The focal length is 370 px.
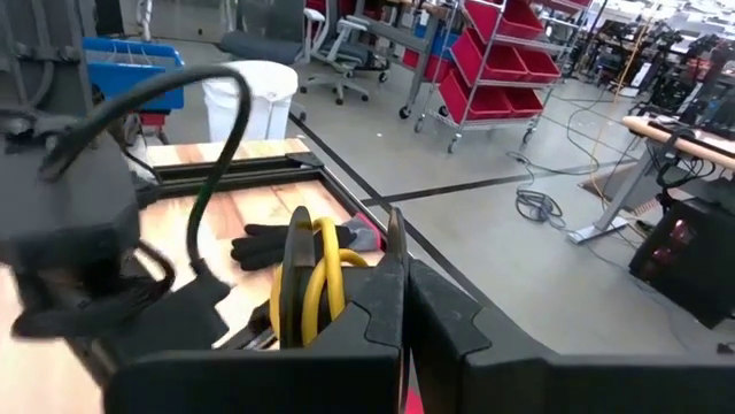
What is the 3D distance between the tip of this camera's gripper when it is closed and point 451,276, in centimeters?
172.8

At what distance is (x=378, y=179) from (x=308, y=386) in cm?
237.0

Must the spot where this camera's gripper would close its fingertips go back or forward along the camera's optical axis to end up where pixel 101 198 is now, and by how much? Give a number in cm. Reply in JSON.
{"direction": "forward", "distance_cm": 6.4}

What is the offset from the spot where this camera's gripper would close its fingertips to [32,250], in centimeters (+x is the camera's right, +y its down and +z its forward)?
(-15.5, -0.1, 4.8)

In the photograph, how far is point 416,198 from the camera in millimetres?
2305

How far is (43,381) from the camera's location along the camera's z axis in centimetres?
33.1

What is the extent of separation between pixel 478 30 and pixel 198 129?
2095mm

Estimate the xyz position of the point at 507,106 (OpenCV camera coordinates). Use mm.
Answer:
(1194, -887, 3206)

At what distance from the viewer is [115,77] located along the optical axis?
1572 mm

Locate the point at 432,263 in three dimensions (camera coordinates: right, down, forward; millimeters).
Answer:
(309, 268, 1818)

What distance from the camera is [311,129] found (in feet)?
9.383

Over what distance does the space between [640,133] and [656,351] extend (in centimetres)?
104.6

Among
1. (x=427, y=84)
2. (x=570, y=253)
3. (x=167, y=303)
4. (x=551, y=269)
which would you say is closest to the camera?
(x=167, y=303)

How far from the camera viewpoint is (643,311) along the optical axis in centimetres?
185.8

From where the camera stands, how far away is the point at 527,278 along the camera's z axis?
1882 millimetres

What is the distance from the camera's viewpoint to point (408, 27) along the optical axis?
11.344 ft

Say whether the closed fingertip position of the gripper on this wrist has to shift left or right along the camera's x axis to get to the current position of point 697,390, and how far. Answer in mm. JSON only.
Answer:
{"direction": "right", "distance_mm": 22}

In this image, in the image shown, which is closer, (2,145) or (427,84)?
(2,145)

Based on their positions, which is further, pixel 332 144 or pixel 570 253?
pixel 332 144

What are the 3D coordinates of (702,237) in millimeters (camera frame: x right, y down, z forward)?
(1669, 143, 1841)

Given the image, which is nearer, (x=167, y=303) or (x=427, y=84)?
(x=167, y=303)

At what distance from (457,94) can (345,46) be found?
45.51 inches

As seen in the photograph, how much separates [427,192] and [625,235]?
140.5 centimetres

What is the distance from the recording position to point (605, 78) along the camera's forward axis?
17.230 feet

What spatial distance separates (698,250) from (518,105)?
75.67 inches

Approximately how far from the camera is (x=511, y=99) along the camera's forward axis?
10.882 feet

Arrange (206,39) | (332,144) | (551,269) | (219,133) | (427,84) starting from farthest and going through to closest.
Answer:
(206,39), (427,84), (332,144), (551,269), (219,133)
